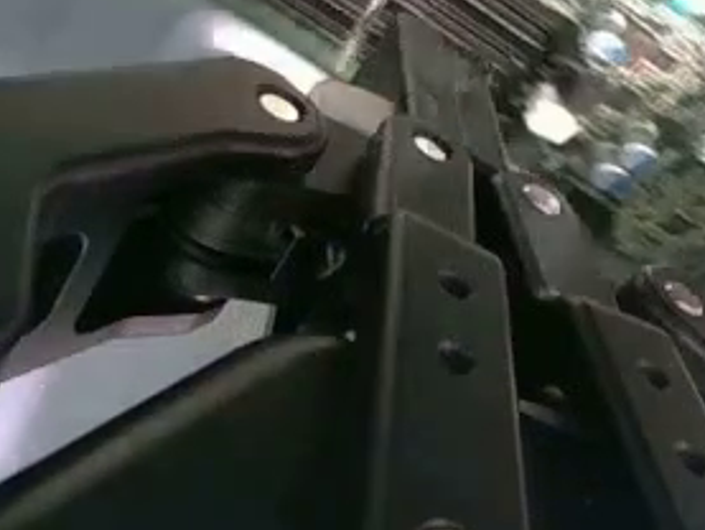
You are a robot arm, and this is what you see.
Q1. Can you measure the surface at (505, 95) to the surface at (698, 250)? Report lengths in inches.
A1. around 2.9 in

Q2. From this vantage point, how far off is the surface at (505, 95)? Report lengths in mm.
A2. around 223 mm

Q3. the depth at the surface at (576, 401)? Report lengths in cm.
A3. around 9.9 cm

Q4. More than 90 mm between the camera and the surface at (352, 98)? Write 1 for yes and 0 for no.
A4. 1

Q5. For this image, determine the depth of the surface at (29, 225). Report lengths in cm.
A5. around 8.1 cm

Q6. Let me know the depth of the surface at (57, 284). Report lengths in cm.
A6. around 9.7 cm

